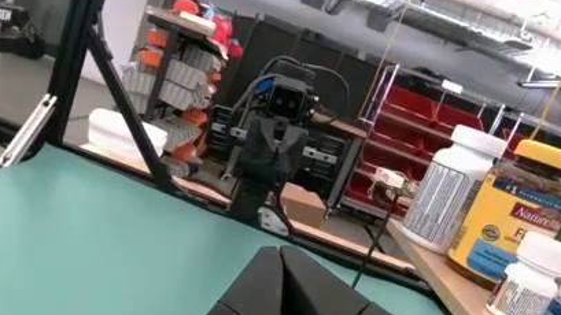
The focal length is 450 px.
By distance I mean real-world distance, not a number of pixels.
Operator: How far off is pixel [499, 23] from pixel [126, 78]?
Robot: 11.8 ft
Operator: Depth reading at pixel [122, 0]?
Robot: 14.4 ft
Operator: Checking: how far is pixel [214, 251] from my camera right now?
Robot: 2.0 ft
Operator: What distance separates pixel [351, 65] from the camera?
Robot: 13.0 ft
